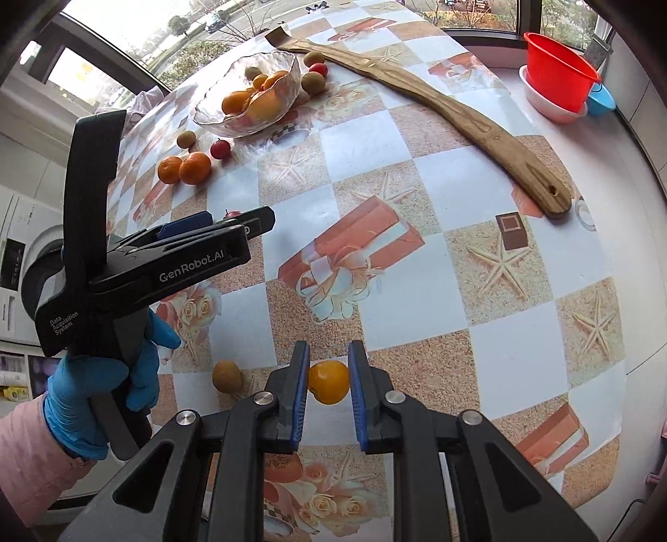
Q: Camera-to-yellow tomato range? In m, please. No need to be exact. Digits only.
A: 0.11
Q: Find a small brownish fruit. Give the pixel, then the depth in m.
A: (227, 376), 0.18 m
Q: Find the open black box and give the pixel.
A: Not in frame
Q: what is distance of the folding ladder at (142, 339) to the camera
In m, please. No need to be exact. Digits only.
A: No folding ladder in this image
